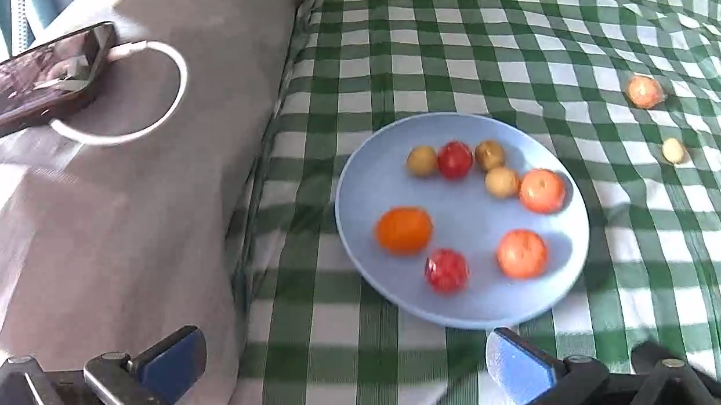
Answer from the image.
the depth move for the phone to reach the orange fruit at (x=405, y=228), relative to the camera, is farther
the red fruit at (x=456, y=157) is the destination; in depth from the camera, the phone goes farther
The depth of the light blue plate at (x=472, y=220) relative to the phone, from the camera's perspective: farther.
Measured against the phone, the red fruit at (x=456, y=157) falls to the right in the image.
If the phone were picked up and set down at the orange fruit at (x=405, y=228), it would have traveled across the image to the right.
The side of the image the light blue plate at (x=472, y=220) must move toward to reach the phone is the left.
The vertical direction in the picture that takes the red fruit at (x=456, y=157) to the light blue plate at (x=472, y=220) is down.
